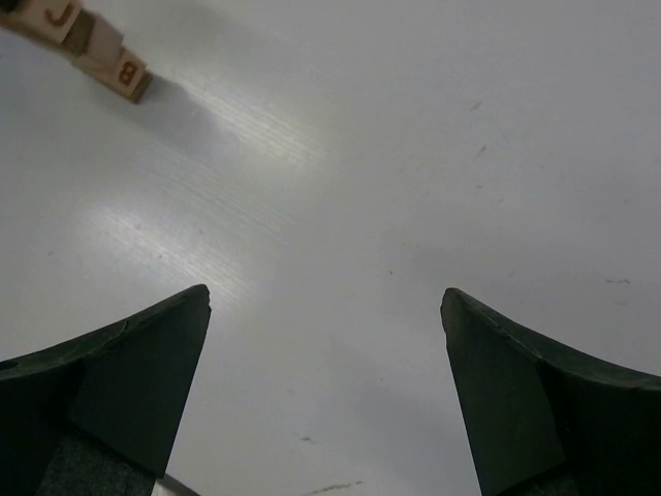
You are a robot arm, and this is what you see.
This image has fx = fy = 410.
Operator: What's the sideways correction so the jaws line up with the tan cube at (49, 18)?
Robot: 16.9 centimetres to the left.
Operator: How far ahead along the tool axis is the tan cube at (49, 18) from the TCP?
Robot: I'd say 17.5 centimetres.
